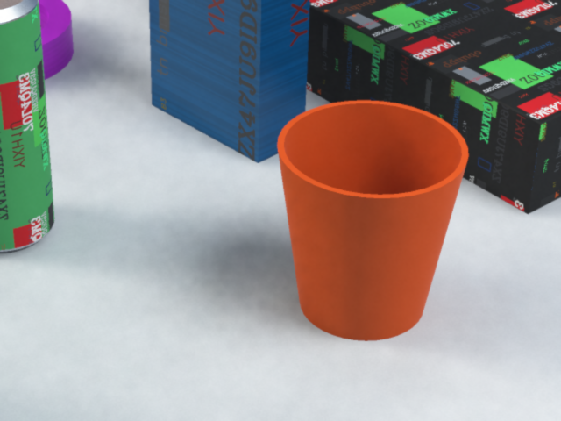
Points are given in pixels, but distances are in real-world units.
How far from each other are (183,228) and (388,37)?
170 millimetres

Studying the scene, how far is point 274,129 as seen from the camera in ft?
2.63

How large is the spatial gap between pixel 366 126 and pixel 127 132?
0.19 meters

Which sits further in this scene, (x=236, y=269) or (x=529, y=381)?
(x=236, y=269)

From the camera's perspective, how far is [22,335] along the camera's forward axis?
0.67 meters

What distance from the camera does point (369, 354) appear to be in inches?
26.17

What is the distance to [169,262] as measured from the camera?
28.44 inches

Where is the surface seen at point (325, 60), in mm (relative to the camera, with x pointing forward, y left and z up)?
(855, -27, 90)

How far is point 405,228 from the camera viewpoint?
629mm

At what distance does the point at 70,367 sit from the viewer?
2.138ft

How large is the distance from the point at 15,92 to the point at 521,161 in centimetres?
26.8

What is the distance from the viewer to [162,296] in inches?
27.51

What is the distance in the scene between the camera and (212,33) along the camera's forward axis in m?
0.79

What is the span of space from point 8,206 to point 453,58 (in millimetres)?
261

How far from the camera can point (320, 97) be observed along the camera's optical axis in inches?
34.32

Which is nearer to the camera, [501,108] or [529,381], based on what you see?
[529,381]

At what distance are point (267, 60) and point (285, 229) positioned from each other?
95 millimetres

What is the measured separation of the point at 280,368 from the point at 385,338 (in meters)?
0.06

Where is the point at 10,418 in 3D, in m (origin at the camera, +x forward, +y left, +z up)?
(0.621, 0.117, -0.091)

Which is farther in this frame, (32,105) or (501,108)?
(501,108)

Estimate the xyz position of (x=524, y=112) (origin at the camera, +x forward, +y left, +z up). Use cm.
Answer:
(74.5, -12.8, 5.1)
